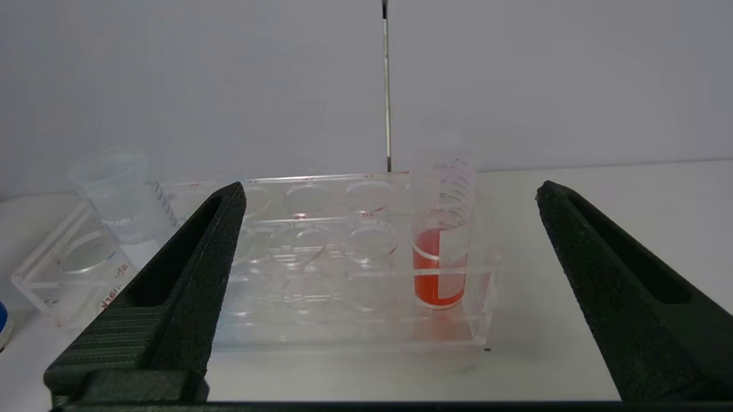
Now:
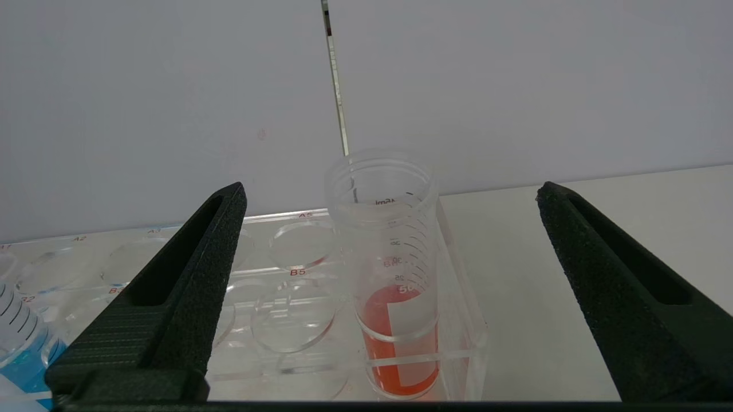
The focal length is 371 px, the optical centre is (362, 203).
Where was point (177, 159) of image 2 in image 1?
[266, 123]
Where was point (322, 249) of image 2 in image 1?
[384, 201]
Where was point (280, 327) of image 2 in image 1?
[355, 255]
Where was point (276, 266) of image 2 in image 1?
[347, 212]
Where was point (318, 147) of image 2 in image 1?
[382, 118]
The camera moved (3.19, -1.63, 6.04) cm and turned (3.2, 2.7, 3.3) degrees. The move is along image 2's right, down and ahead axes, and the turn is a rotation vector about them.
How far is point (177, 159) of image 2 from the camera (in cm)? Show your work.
Same point in image 1: (266, 123)
Lens distortion: small
Without the rotation = (266, 123) rotated by (-3.2, -2.7, -3.3) degrees = (244, 150)
Parallax in x = 244 - 177 = 67 px
Pixels from centre = 244 - 362 = -118 px
Depth = (focal length × move right - pixels from centre × move ahead) / parallax = (371 × 3.19 - (-118) × 6.04) / 67 = (1183.49 - (-712.72)) / 67 = 1896.21 / 67 = 28.3 cm
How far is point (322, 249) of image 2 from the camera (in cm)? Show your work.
Same point in image 1: (384, 201)
Lens distortion: small
Without the rotation = (384, 201) rotated by (-3.2, -2.7, -3.3) degrees = (367, 221)
Parallax in x = 367 - 322 = 45 px
Pixels from centre = 367 - 362 = 5 px
Depth = (focal length × move right - pixels from centre × move ahead) / parallax = (371 × 3.19 - 5 × 6.04) / 45 = (1183.49 - 30.2) / 45 = 1153.29 / 45 = 25.6 cm
